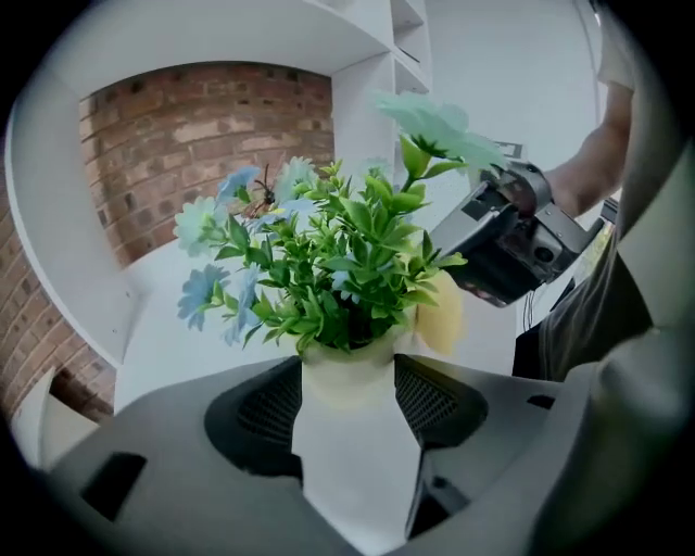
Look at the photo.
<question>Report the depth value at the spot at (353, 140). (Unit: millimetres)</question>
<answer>427 millimetres.</answer>
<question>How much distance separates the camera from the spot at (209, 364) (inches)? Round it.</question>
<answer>6 inches.</answer>
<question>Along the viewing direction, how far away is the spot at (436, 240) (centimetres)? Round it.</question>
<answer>13 centimetres.</answer>
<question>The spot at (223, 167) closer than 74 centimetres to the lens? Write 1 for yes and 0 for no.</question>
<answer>1</answer>
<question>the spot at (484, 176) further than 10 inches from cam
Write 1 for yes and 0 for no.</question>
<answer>0</answer>
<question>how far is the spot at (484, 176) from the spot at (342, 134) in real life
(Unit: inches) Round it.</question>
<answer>20 inches.</answer>
